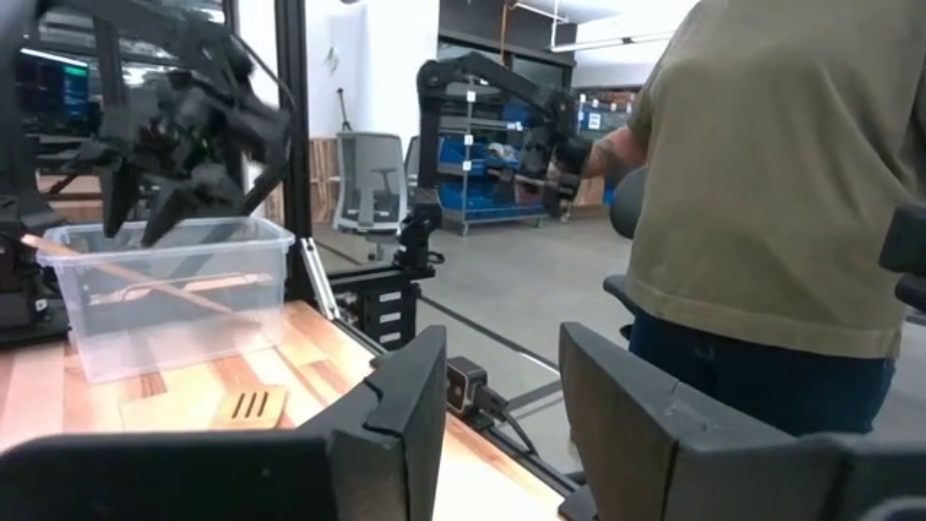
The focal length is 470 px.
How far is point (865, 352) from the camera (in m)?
0.49
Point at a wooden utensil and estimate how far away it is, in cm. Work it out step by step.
Pixel: (252, 405)
Edges: (219, 408), (282, 408)
Size in the image = 282 - 219 = 63 px
Real size: about 6.4 cm
Distance = focal length * real size / size in the image = 470 * 6.4 / 63 = 47.7 cm
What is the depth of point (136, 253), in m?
0.49
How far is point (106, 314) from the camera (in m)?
0.50
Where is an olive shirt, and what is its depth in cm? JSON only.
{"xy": [776, 122], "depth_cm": 50.4}
